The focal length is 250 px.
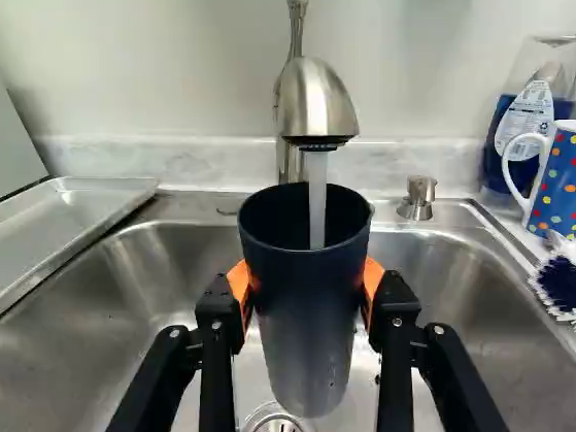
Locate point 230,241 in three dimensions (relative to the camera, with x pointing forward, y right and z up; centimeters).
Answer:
(40.0, -9.1, -4.1)

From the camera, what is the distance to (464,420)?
0.272 feet

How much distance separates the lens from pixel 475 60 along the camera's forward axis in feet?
1.173

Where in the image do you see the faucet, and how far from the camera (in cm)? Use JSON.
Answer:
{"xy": [314, 103], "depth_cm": 14.2}

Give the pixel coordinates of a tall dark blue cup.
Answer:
[306,322]

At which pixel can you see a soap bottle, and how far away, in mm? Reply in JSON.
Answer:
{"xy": [531, 115], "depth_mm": 312}

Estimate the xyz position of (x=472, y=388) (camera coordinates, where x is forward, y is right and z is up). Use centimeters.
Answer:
(8.8, 7.1, -6.6)

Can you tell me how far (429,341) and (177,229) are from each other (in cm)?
37.8

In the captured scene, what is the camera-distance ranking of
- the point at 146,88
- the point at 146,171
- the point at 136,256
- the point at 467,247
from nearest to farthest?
the point at 467,247, the point at 136,256, the point at 146,88, the point at 146,171

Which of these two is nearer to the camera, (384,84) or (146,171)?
(384,84)

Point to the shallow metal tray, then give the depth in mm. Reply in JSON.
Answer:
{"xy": [58, 231], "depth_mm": 470}

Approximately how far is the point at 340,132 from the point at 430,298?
334 millimetres

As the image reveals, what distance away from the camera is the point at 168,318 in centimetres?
44.7

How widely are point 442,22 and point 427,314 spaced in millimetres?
436

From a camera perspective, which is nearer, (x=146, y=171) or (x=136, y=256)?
(x=136, y=256)

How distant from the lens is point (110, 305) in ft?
1.197

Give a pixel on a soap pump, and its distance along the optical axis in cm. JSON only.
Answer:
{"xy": [417, 197], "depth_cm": 35.9}

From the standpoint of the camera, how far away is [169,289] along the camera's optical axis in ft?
1.457

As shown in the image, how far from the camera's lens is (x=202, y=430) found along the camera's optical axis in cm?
8.4

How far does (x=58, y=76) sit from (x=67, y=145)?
0.123 meters

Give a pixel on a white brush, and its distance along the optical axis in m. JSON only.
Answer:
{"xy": [574, 283], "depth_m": 0.197}

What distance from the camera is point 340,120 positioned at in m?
0.139

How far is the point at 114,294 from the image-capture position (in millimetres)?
373
